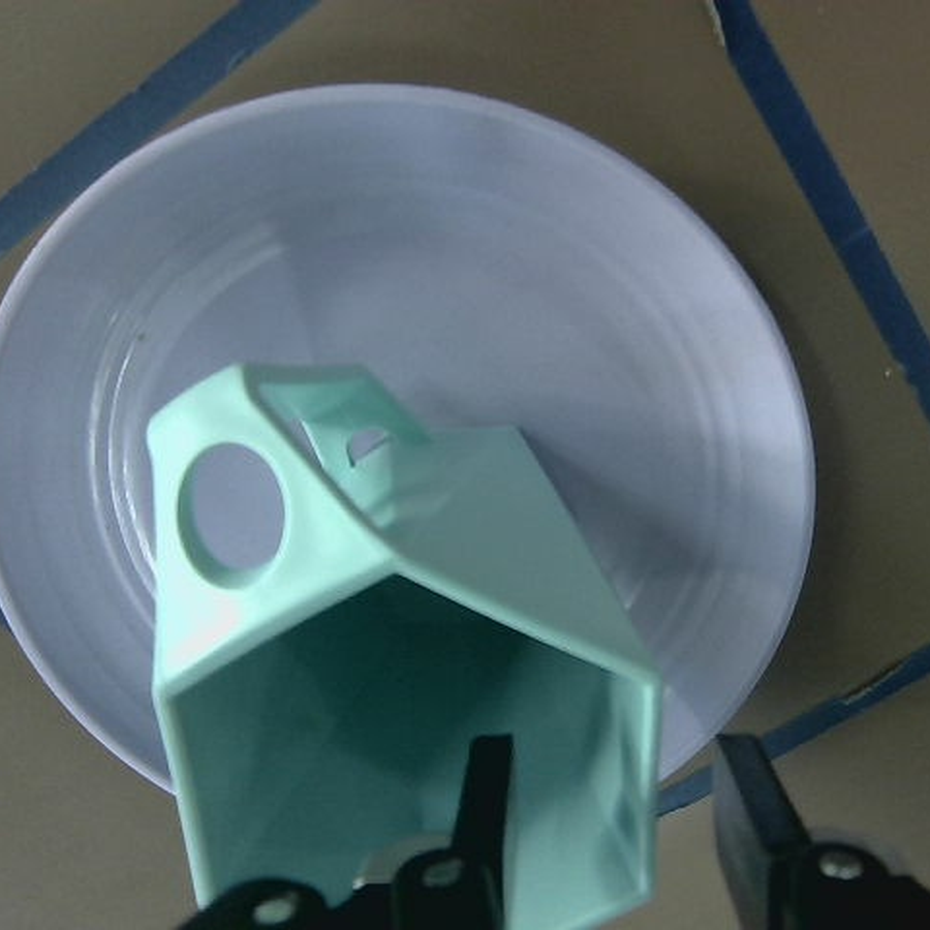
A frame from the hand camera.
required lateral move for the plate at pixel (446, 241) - left
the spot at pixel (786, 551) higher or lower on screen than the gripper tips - higher
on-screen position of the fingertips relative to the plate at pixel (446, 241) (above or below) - below
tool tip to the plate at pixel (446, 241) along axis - 6 centimetres
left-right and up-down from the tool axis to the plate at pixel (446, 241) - left by 4 centimetres and up by 10 centimetres
